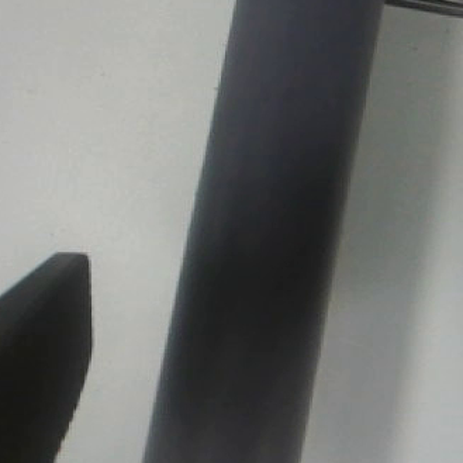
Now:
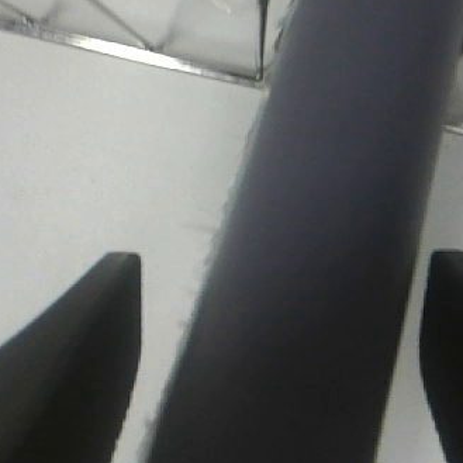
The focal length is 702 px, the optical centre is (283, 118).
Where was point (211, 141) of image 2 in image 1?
[215, 34]
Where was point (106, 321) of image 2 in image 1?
on the gripper
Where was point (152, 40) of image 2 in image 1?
out of view
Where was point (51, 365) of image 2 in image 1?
on the gripper
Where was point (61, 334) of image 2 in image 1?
on the gripper
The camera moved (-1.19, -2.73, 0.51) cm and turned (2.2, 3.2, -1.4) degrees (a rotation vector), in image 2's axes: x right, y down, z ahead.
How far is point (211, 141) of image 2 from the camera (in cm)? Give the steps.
In image 1: (215, 34)
Lens distortion: small
Without the rotation = (215, 34) rotated by (-2.2, -3.2, 1.4) degrees = (177, 59)
Parallax in y = 59 - 141 = -82 px
Pixels from centre = 59 - 118 = -59 px
Depth = (focal length · move down - pixels from centre · move ahead) / parallax = (702 · (-2.73) - (-59) · 0.51) / (-82) = (-1916.46 - (-30.09)) / (-82) = -1886.37 / (-82) = 23.0 cm
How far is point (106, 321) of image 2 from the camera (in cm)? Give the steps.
In image 1: it moves with the camera, so can't triangulate
Depth ≈ 9.4 cm
